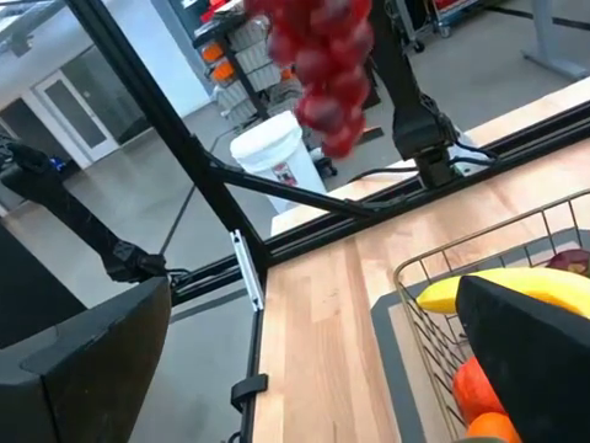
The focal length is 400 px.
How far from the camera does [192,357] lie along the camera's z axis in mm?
2047

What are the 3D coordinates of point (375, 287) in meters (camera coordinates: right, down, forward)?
(0.121, 0.100, 0.611)

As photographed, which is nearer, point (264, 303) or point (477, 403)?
point (477, 403)

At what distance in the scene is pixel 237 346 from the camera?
1.953 m

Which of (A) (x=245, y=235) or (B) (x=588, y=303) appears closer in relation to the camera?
(B) (x=588, y=303)

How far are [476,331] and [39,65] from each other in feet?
19.240

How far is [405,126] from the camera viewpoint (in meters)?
0.650

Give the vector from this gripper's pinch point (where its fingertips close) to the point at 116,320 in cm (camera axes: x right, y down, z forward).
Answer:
(-4.0, 0.0, -3.4)

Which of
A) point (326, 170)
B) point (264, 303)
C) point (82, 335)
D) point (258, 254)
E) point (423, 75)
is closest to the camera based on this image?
point (82, 335)

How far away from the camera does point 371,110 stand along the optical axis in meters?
3.510

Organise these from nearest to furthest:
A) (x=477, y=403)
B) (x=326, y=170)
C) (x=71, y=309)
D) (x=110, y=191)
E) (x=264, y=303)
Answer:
(x=477, y=403), (x=264, y=303), (x=71, y=309), (x=326, y=170), (x=110, y=191)

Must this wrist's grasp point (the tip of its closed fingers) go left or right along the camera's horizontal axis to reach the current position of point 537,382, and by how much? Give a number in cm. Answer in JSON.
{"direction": "right", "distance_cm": 4.3}

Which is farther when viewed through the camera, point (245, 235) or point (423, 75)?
point (423, 75)

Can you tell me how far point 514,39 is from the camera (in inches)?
124.86

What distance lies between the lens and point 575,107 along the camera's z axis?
67.9 centimetres

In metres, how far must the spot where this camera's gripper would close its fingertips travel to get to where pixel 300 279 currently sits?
0.607

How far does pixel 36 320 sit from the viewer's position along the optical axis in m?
1.999

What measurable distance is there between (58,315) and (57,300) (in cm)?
8.5

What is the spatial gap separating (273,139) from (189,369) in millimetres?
1324

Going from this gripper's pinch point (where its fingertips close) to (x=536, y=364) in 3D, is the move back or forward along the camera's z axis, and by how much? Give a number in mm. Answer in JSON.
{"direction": "back", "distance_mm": 29}

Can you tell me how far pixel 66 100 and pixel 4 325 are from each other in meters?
4.003

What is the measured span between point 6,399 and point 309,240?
721mm

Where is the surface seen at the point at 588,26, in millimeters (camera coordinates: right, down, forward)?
(1962, -1307, 2759)

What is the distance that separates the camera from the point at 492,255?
555 millimetres

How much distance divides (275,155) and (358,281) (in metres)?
1.769

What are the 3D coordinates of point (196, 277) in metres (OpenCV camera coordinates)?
(-0.216, 0.122, 0.856)

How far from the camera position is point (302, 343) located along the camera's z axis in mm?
588
